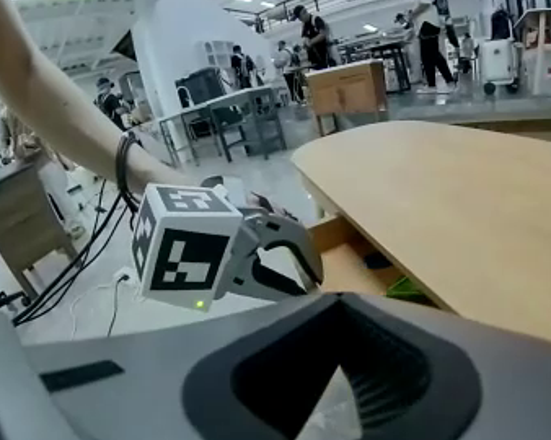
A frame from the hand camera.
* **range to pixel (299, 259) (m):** 0.28
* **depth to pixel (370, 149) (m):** 0.63
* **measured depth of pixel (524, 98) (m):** 1.18
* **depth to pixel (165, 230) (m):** 0.17
